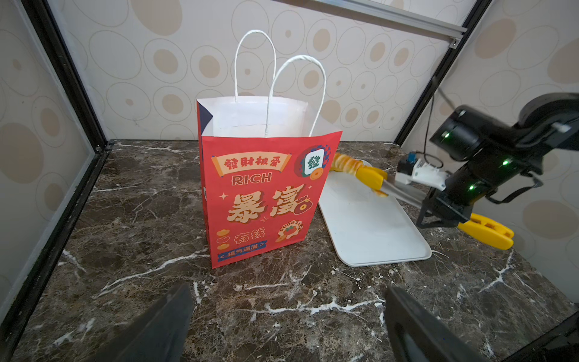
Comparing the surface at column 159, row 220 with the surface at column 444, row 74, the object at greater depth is the surface at column 444, row 74.
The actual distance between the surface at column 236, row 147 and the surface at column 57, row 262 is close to 39.4 centimeters.
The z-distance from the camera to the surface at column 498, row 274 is 52.5 centimeters.
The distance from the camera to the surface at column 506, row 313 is 45.3 centimeters.
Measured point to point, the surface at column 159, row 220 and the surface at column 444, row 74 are 109.5 centimeters apart.
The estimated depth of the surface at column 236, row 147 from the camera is 25.1 centimeters.
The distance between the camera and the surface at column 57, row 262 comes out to 35.2 centimeters.
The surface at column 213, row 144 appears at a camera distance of 23.9 centimeters.
